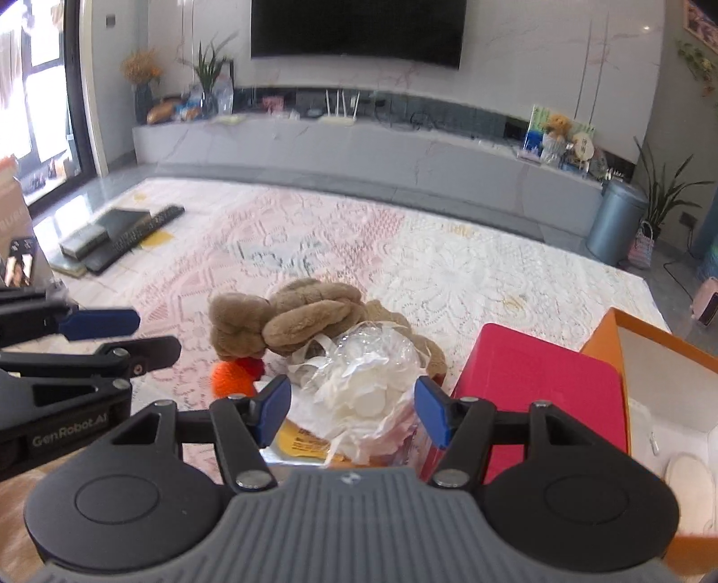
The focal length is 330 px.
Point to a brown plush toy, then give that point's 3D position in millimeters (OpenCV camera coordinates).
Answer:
[287,319], at (-45, 10, 225)

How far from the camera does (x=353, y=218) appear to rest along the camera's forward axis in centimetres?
56.2

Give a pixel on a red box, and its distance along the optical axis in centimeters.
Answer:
(539,377), 18.4 centimeters

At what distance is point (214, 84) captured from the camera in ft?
5.632

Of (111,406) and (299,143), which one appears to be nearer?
(111,406)

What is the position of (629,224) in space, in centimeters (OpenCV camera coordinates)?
(132.2, -38.4, 117.4)

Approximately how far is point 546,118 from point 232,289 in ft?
5.988

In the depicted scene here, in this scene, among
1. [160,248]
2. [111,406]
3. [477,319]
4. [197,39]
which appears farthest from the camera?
[197,39]

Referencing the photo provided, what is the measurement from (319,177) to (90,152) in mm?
1954

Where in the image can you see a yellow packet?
(305, 442)

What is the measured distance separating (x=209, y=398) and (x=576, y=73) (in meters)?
2.060

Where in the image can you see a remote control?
(148,227)

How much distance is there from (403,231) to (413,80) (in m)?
1.503

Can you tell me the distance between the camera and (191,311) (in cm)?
37.6

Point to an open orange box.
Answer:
(651,354)

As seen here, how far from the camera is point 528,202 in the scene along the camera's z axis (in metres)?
1.521

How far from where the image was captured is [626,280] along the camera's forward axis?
0.495m

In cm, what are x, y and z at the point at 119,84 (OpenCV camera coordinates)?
(-178.1, -166.7, 165.8)

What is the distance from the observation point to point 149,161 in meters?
2.056

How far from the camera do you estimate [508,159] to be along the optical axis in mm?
1425

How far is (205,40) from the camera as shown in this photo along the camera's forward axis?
1.552 m

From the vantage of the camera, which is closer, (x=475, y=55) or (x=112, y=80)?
(x=475, y=55)

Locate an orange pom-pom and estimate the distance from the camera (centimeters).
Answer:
[231, 379], 26.8 centimeters
